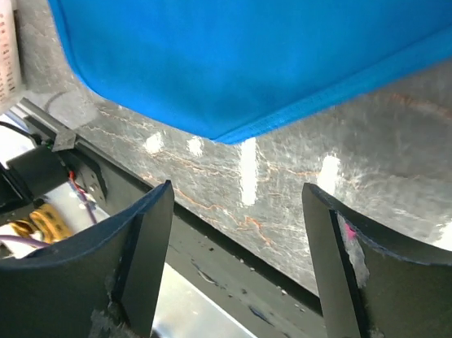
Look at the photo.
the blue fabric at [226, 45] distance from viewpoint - 166 mm
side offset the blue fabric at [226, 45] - Left by 6 mm
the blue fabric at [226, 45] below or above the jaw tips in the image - Above
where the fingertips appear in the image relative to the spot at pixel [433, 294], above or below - Above
